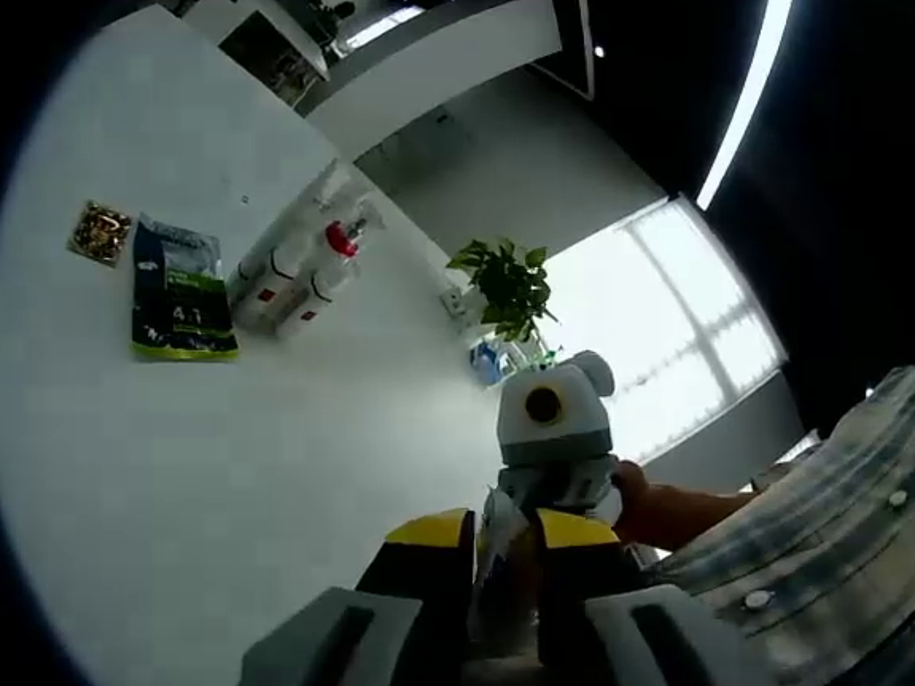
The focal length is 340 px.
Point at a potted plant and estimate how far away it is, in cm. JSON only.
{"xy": [506, 272], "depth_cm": 105.5}
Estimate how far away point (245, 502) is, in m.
0.182
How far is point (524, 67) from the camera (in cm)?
270.5
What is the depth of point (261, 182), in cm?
38.4
